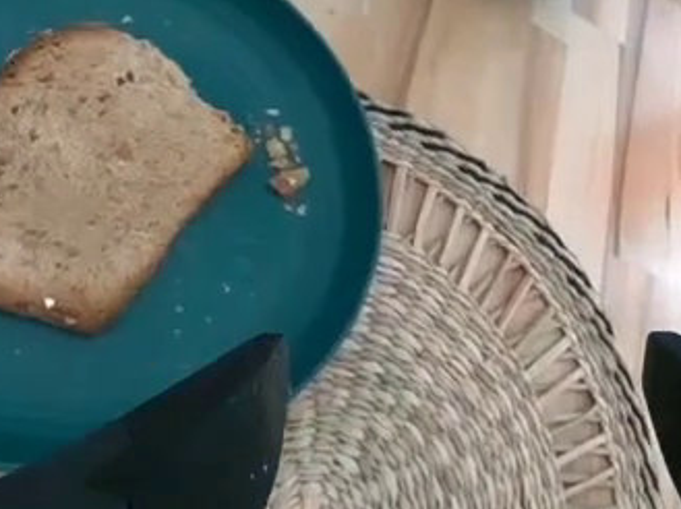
- which way does the large round woven straw placemat near <477, 425> move in the image to get to the brown toast slice near <65, 166>, up or down?
- Up.
- To get to the large round woven straw placemat near <477, 425>, must the brown toast slice near <65, 166> move right or left in the picture?
- Right.
